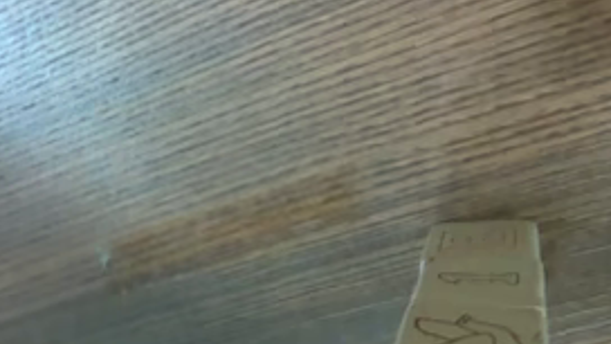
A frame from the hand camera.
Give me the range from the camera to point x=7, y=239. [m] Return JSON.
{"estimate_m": 0.252}
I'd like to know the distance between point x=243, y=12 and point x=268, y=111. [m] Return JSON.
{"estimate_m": 0.027}
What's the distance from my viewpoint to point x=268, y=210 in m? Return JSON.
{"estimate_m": 0.224}
